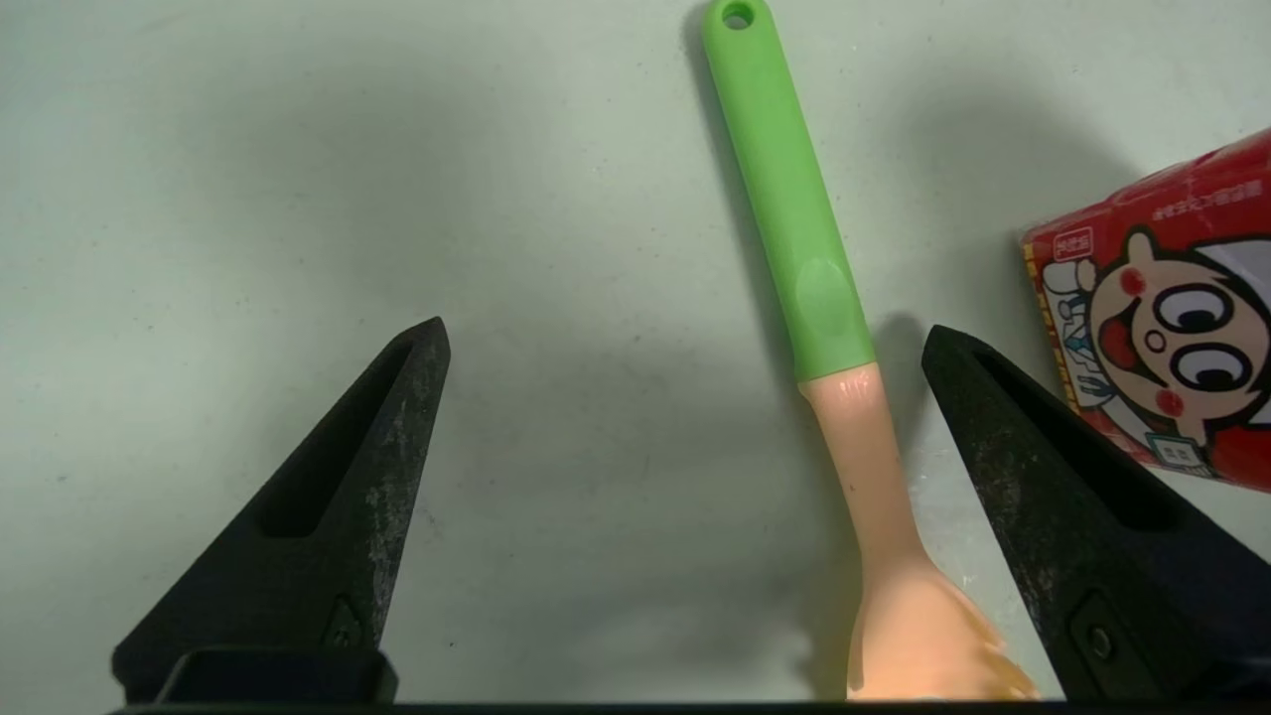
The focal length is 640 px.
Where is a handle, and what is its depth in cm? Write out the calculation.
Position in the image: (822, 311)
Edge pixels: (749, 194), (820, 174)
Size in pixels = sqrt((820 - 749)^2 + (194 - 174)^2) = 74 px
Actual size ≈ 1.4 cm
Distance = focal length * actual size / size in pixels = 640 * 1.4 / 74 = 12.1 cm
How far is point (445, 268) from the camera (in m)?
0.135
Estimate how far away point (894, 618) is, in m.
0.121
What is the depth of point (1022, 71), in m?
0.132
